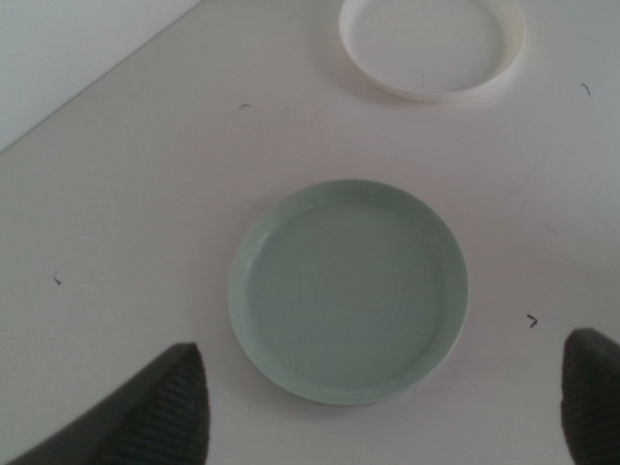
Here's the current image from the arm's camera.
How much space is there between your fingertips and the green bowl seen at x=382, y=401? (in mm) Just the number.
332
